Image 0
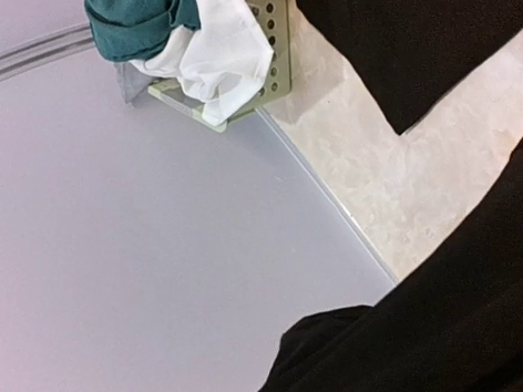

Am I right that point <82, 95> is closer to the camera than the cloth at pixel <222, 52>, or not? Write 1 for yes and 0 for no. 0
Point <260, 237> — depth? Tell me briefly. About 402 mm.
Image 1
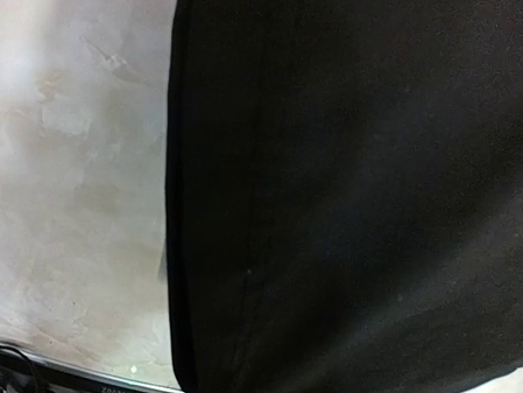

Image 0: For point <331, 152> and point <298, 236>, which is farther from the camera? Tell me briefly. That would be point <298, 236>.
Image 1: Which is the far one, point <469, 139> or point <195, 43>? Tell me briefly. Point <469, 139> is further.
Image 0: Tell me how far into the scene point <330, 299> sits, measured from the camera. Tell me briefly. Maybe 378 mm.
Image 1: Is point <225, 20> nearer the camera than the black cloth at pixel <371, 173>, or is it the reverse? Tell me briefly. Should be point <225, 20>.
